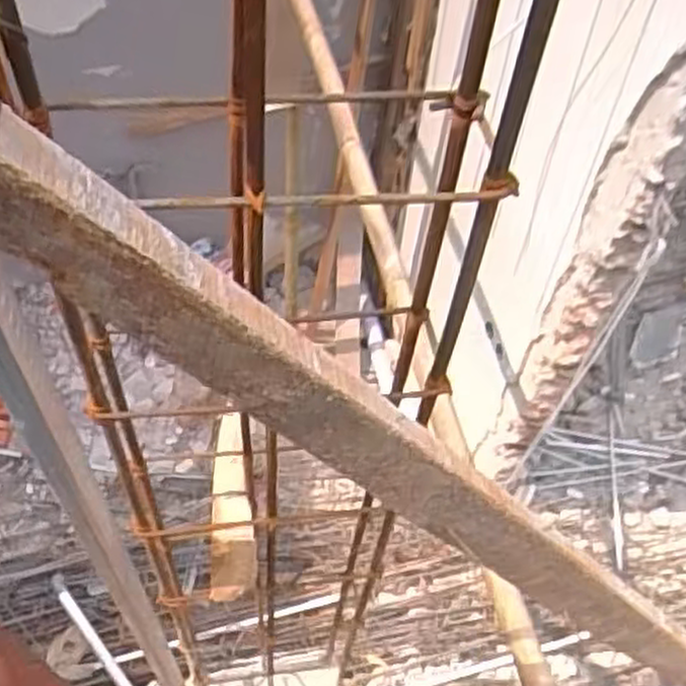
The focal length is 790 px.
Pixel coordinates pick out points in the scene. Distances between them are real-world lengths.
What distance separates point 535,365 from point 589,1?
1.04 meters

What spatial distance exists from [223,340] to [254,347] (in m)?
0.01

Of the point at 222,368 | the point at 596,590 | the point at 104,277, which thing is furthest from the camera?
the point at 596,590

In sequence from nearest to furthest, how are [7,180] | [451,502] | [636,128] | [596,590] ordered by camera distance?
[7,180]
[451,502]
[596,590]
[636,128]

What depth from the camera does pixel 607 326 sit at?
241.2cm

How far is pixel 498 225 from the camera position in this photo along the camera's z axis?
108.21 inches

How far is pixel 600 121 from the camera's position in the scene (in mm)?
2347

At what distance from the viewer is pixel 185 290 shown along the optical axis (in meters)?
0.31

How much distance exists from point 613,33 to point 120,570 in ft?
6.53

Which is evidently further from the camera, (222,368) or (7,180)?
(222,368)

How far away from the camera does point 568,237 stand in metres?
2.37

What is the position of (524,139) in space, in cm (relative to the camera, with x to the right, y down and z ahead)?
(53.9, -60.6, 260.2)

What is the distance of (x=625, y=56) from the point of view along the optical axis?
2167 mm

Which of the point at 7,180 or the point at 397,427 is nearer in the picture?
the point at 7,180

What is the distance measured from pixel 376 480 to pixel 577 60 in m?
2.07

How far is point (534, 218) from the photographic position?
2.69 metres

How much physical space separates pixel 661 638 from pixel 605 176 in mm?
1560

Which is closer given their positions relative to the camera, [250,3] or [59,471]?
[250,3]

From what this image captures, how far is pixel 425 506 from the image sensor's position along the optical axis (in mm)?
489

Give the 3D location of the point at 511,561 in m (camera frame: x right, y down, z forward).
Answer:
(0.121, 0.161, 0.578)

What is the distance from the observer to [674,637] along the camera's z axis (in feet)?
2.57

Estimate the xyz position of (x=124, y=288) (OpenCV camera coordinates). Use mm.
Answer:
(-87, -21, 308)

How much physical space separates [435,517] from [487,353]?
243.9cm
